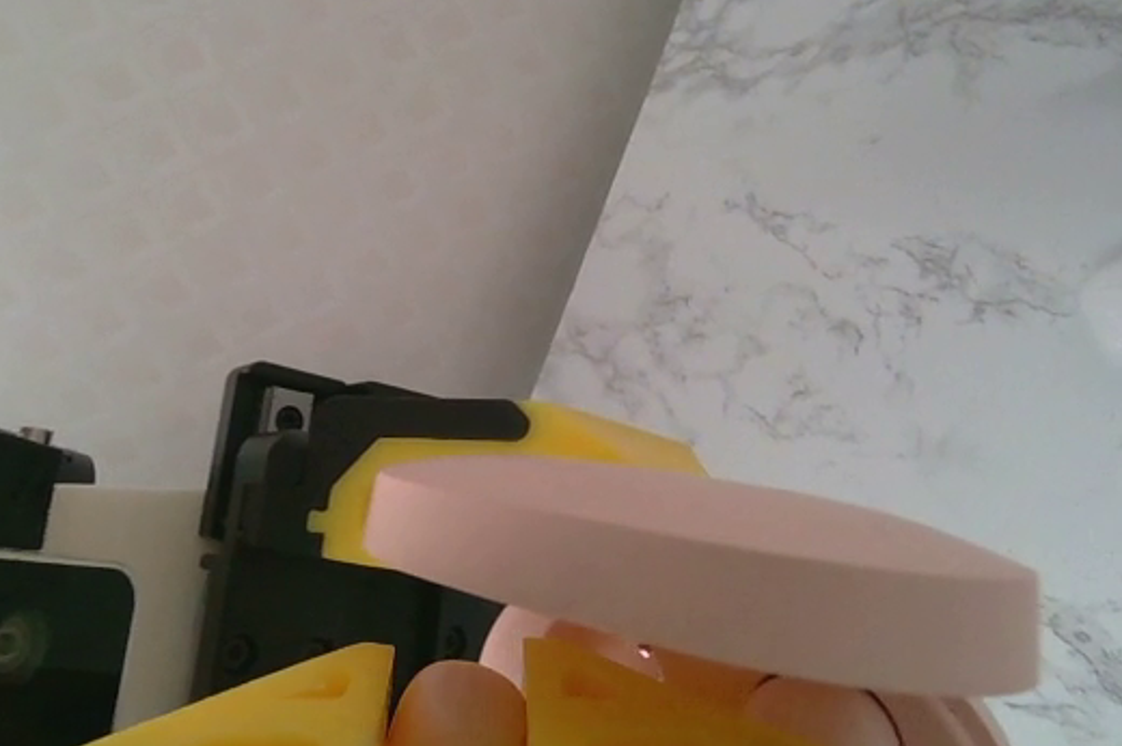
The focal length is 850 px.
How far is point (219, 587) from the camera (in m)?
0.15
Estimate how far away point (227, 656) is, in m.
0.14
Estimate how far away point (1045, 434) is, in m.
0.36
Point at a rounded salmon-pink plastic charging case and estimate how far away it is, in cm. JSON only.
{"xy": [762, 583], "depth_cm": 5.6}
